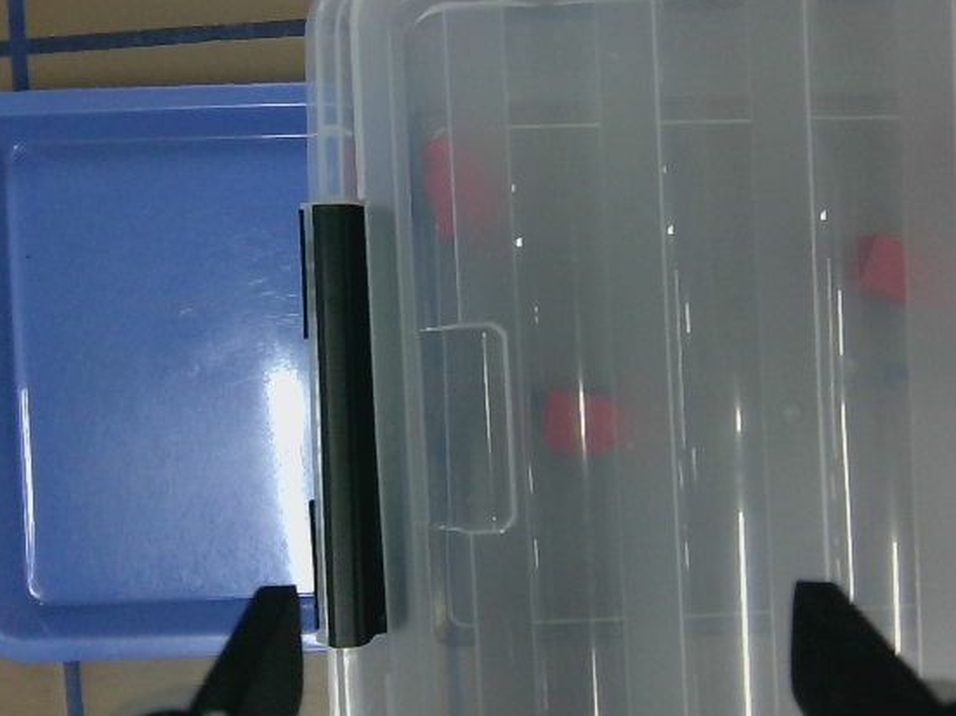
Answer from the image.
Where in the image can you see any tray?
column 137, row 389

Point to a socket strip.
Can't see any socket strip.

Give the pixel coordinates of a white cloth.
White cloth not found.

